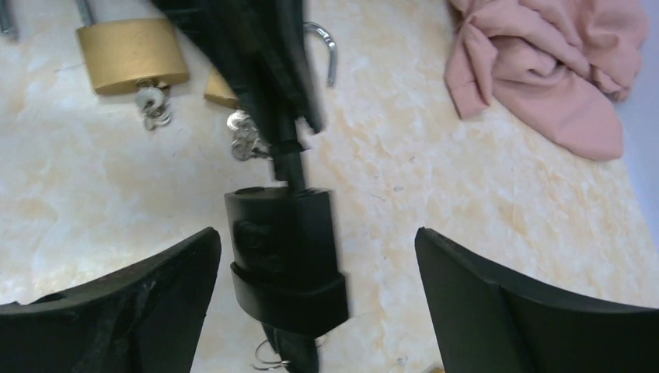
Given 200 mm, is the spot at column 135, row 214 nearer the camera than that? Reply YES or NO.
NO
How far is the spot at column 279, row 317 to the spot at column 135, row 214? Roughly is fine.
176 mm
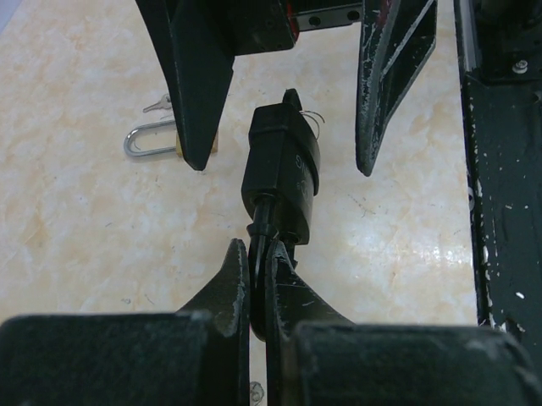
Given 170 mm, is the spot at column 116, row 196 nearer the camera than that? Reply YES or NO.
NO
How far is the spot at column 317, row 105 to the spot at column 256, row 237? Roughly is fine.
307 mm
